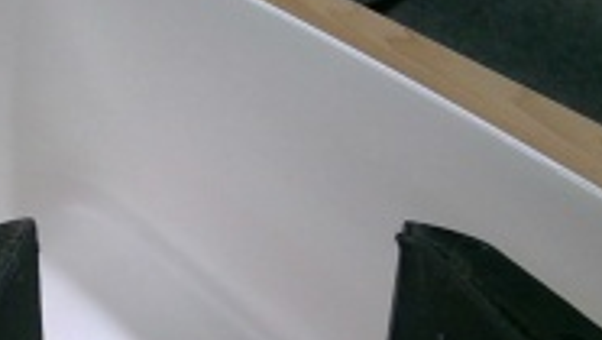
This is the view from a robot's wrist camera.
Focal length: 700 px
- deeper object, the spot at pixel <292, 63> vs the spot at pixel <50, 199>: the spot at pixel <50, 199>
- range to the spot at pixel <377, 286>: 231 millimetres
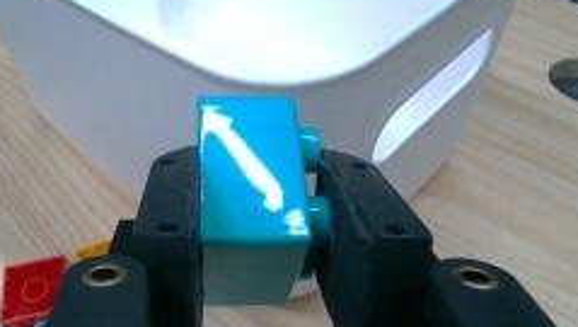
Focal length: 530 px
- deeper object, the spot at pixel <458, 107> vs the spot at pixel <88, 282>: the spot at pixel <458, 107>
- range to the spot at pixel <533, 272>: 281 millimetres
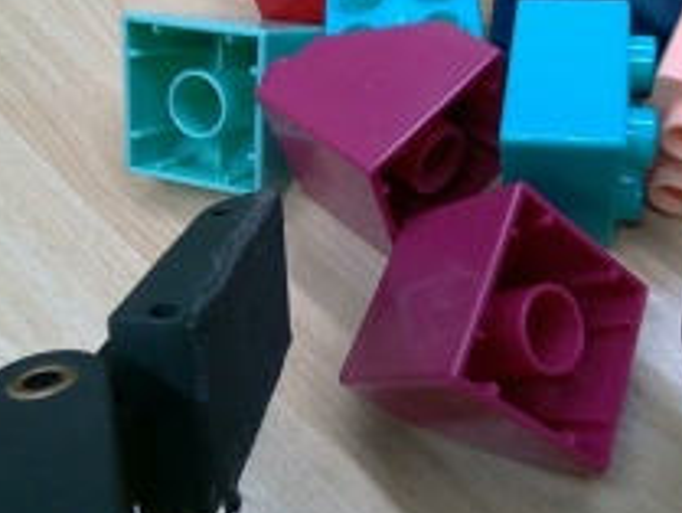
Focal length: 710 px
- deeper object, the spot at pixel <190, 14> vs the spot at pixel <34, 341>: the spot at pixel <190, 14>
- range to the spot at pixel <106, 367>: 72 millimetres
